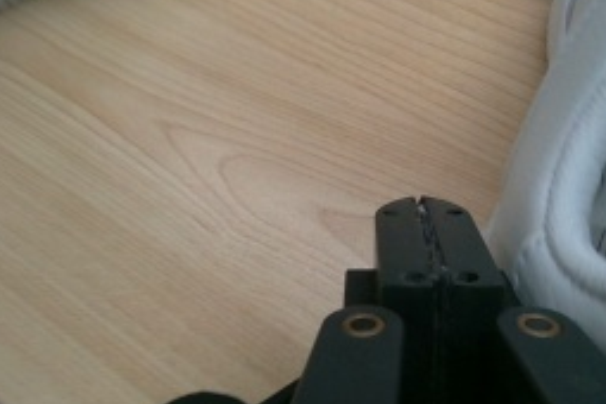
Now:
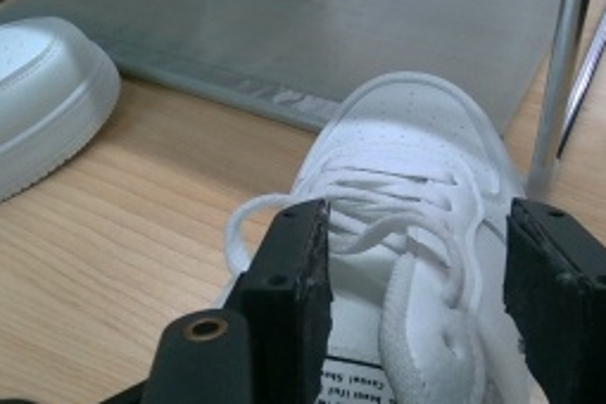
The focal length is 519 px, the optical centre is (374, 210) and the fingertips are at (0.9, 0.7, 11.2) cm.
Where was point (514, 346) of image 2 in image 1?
out of view
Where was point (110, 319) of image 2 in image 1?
[364, 83]
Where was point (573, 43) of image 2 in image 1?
out of view
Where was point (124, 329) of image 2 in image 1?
[383, 94]
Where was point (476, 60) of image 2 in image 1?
out of view
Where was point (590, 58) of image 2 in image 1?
out of view
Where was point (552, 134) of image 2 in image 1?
out of view
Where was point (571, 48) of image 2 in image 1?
out of view
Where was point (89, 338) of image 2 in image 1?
[344, 99]
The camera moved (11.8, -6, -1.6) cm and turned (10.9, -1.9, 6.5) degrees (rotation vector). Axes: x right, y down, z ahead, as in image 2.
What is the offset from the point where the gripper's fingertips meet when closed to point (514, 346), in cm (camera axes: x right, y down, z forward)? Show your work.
In image 1: out of view, so can't triangulate
Depth ≈ 13.6 cm
Right of the camera = (x − centre x) × depth / focal length = (514 − 374) × 13.6 / 519 = 3.7 cm
Down from the camera = (y − centre y) × depth / focal length = (346 − 210) × 13.6 / 519 = 3.6 cm
Offset = (right, down, depth) − fingertips = (3.7, 3.6, 13.6) − (0.9, 0.7, 11.2) = (2.8, 2.9, 2.4) cm
Would closing now pinch that exact spot? no
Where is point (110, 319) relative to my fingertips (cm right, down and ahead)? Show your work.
In image 1: (364, 83)
Lens distortion: small
With the camera's turn undone = (364, 83) rotated by (-10.9, 1.9, -6.5) degrees = (373, 185)
Disparity in x = 373 − 110 = 263 px
Pixels from centre = 373 − 374 = -1 px
Depth = (focal length × move right − pixels from centre × move ahead) / disparity = (519 × 11.8 − (-1) × (-1.6)) / 263 = (6124.2 − 1.6) / 263 = 6122.6 / 263 = 23.3 cm
Right of the camera = (x − centre x) × depth / focal length = (110 − 374) × 23.3 / 519 = -11.9 cm
Down from the camera = (y − centre y) × depth / focal length = (319 − 210) × 23.3 / 519 = 4.9 cm
Offset = (right, down, depth) − fingertips = (-11.9, 4.9, 23.3) − (0.9, 0.7, 11.2) = (-12.8, 4.2, 12.1) cm
Would closing now pinch that exact spot? no
